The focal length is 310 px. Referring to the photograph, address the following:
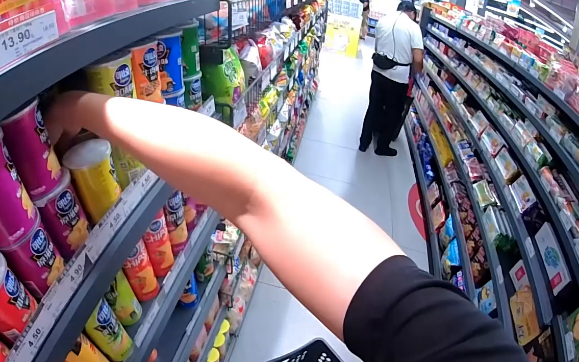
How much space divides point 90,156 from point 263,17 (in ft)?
2.667

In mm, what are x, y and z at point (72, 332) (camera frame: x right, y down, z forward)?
(-266, 182, 286)

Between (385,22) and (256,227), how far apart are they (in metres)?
2.897

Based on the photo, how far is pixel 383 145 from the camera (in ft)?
10.658

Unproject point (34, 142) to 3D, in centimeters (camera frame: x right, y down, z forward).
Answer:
(-26.8, -5.6, 25.5)

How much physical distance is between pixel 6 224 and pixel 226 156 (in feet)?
0.756

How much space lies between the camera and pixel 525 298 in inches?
42.38

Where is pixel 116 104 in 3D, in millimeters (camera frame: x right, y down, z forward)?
(-176, -87, 287)

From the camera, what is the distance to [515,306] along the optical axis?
1.122 metres

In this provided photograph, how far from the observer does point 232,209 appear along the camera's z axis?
27.6 cm

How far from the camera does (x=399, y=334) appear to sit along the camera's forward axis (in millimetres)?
180

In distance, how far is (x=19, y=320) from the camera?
213mm

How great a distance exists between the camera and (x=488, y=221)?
1.541 meters

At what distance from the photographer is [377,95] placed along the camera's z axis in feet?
9.272

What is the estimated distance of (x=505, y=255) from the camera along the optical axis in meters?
1.436
